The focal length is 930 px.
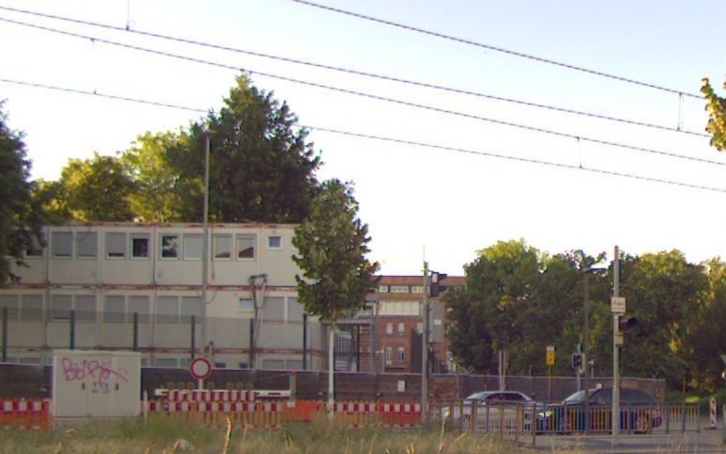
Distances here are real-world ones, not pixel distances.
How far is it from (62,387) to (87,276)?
20194 mm

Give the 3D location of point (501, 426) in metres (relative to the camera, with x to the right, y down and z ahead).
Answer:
(3.10, 4.27, 20.31)

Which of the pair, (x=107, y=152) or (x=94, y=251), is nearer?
(x=94, y=251)

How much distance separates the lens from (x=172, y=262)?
4470cm

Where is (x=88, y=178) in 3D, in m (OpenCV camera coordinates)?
(-18.68, -2.92, 68.30)

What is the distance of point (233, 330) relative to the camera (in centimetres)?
4394

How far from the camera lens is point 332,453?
16.7 metres

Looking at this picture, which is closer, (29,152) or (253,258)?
(29,152)

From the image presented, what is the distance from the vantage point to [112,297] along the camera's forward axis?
44.8 meters

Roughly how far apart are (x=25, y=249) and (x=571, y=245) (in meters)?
39.4

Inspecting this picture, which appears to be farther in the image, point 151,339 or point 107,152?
point 107,152

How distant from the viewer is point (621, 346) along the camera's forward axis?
166ft

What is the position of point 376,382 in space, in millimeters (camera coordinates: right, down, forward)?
(534, 6139, 37947)

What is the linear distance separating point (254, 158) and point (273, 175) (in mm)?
1365

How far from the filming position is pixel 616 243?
227 ft

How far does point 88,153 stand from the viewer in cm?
6884

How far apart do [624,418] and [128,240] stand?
87.9 ft

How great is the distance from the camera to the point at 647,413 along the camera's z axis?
90.3 ft

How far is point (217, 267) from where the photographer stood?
44.4 metres

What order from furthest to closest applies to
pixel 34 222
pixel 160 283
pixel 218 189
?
pixel 218 189 > pixel 160 283 > pixel 34 222

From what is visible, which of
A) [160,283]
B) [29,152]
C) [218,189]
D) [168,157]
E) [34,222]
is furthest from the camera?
[168,157]

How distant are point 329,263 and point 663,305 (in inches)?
1320

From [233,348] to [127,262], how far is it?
6.23 metres
